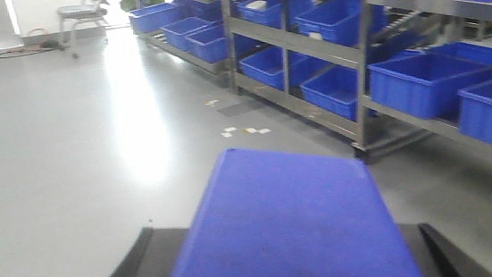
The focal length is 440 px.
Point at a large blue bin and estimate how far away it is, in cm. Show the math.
Position in the image: (296, 271)
Opposite edges: (179, 256), (412, 256)
Size in pixels = 412 - 179 = 233 px
True size ~ 4.3 cm
Distance from the camera = focal length * true size / size in pixels = 440 * 4.3 / 233 = 8.1 cm
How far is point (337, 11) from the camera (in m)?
2.557
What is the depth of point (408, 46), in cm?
233.1
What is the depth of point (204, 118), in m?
2.847
